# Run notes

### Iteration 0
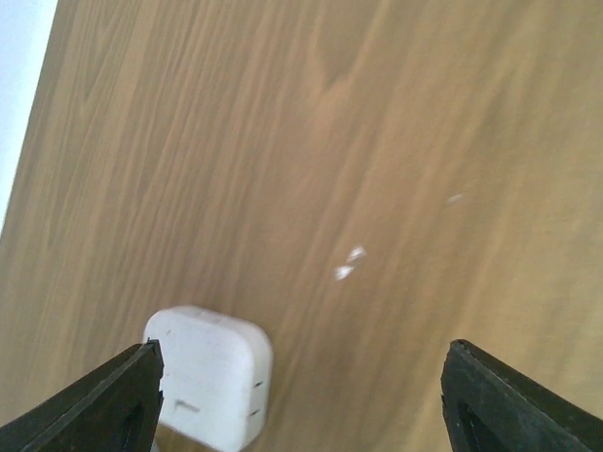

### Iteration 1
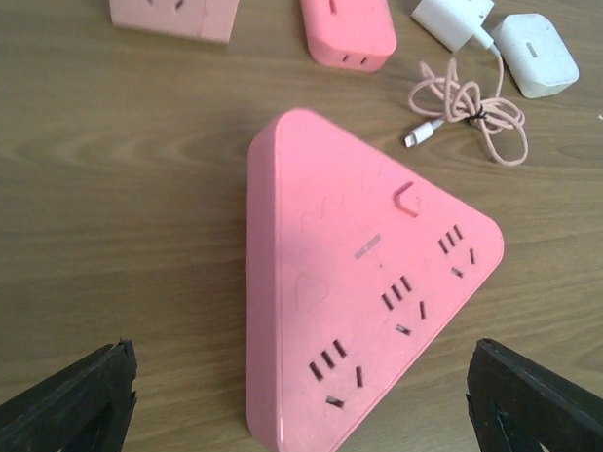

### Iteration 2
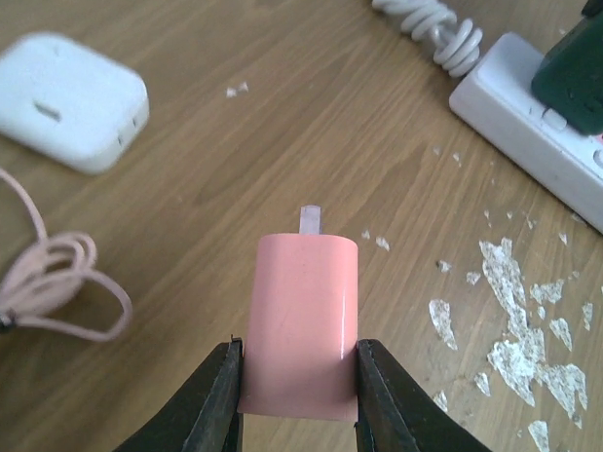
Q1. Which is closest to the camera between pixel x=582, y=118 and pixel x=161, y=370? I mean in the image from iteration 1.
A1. pixel x=161, y=370

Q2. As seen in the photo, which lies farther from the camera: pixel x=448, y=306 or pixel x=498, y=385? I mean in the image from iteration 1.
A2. pixel x=448, y=306

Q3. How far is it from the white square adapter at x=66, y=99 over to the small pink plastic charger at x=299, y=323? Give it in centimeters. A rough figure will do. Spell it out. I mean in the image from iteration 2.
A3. sixteen centimetres

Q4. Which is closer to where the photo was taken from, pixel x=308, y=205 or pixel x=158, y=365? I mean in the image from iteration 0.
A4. pixel x=158, y=365

